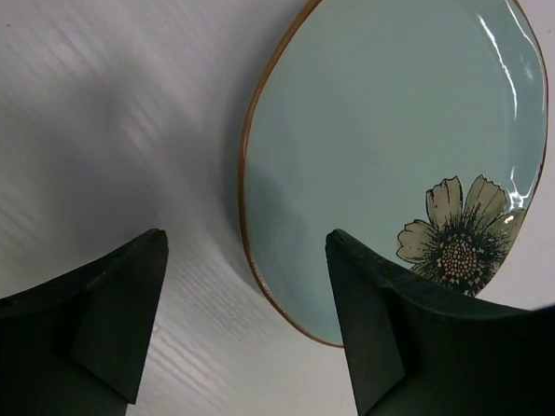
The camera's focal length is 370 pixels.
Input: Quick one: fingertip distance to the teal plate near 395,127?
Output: 10.0 centimetres.
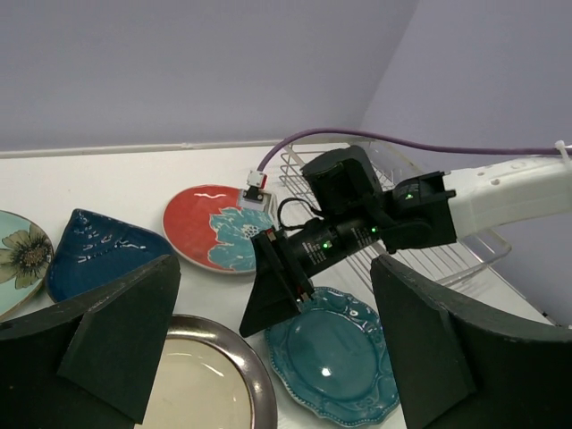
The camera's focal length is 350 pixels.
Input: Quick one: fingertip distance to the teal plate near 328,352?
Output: 38.1 centimetres.
